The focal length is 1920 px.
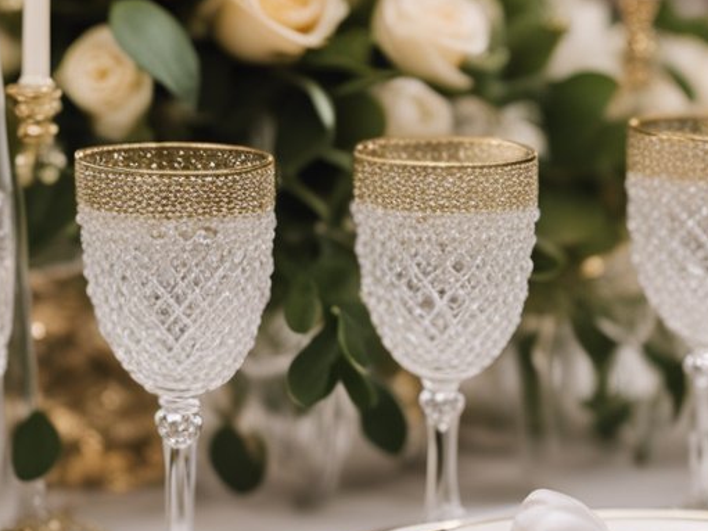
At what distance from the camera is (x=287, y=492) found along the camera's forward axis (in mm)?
1503

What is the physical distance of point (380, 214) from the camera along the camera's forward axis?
48.8 inches

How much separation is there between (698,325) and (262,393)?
13.0 inches

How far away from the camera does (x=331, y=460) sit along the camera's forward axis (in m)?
1.46

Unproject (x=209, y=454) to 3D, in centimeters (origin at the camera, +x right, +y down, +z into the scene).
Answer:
(-11, 14, 146)

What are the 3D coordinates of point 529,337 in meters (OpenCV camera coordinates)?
(0.14, 0.06, 1.56)

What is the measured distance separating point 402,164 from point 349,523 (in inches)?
13.1

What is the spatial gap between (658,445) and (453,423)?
343 mm

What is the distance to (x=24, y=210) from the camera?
139 cm

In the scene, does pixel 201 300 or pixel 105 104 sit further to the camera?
pixel 105 104

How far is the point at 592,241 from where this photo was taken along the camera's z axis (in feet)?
5.15

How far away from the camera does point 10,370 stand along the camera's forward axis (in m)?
1.40

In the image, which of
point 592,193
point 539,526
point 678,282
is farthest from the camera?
point 592,193

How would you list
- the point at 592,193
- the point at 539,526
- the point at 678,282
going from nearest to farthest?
the point at 539,526
the point at 678,282
the point at 592,193

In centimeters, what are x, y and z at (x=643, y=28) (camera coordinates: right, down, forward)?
(24, -20, 162)

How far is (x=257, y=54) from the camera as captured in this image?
1.47 meters

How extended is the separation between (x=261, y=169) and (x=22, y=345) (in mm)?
304

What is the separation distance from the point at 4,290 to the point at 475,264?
334 mm

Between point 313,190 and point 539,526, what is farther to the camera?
point 313,190

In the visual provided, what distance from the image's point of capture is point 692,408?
1564 millimetres

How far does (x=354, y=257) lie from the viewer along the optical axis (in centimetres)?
145

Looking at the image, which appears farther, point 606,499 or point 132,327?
point 606,499

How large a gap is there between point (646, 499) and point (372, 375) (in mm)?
233
